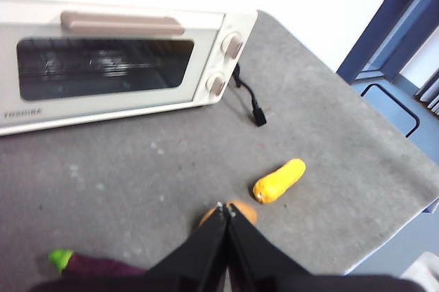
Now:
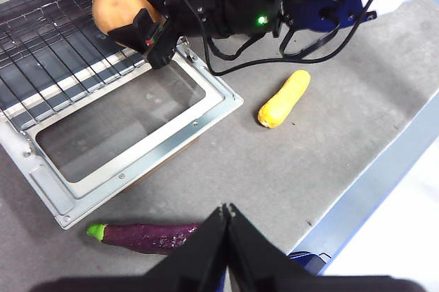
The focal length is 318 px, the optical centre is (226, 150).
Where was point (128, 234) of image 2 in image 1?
[95, 268]
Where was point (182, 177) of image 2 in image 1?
[167, 227]
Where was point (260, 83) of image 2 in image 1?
[259, 162]
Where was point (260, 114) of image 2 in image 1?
[257, 185]
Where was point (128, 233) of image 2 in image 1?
[95, 266]
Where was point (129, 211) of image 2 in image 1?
[100, 248]
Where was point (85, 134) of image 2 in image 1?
[79, 160]
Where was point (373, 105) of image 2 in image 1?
[360, 210]
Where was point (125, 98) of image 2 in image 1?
[129, 140]
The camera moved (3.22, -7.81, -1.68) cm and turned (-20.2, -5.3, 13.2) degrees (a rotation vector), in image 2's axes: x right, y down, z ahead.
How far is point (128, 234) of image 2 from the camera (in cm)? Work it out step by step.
Same point in image 1: (95, 268)
Lens distortion: small
Without the rotation = (95, 268) rotated by (20.2, 5.3, -13.2) degrees = (151, 171)
Disparity in y = 171 - 234 = -63 px
Pixels from centre = 171 - 150 = 21 px
Depth = (focal length * move down - pixels from centre * move ahead) / disparity = (318 * (-7.81) - 21 * (-1.68)) / (-63) = (-2483.58 - (-35.28)) / (-63) = -2448.3 / (-63) = 38.9 cm
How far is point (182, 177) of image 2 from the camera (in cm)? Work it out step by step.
Same point in image 1: (167, 227)
Lens distortion: small
Without the rotation = (167, 227) rotated by (20.2, 5.3, -13.2) degrees = (204, 122)
Disparity in y = 122 - 177 = -55 px
Pixels from centre = 122 - 150 = -28 px
Depth = (focal length * move down - pixels from centre * move ahead) / disparity = (318 * (-7.81) - (-28) * (-1.68)) / (-55) = (-2483.58 - 47.04) / (-55) = -2530.62 / (-55) = 46.0 cm
